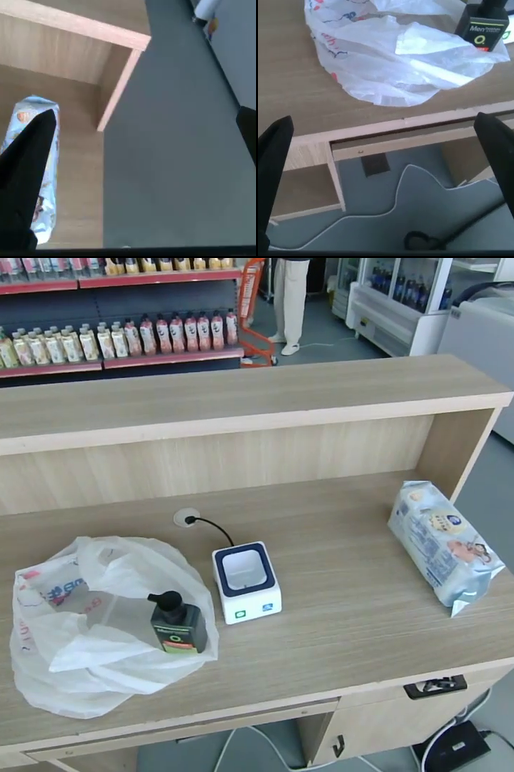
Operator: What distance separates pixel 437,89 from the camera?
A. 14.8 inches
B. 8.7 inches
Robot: A
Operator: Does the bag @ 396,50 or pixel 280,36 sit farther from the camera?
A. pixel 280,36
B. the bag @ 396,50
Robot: A
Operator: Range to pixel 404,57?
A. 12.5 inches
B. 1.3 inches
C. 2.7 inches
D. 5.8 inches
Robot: A
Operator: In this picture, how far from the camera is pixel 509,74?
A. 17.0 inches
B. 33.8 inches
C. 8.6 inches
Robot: A
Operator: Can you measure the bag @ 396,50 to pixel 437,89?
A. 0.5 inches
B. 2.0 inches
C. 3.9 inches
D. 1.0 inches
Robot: C
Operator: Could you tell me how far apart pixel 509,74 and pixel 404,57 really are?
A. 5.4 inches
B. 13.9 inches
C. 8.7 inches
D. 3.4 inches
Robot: C
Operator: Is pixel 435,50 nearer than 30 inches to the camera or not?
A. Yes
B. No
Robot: A
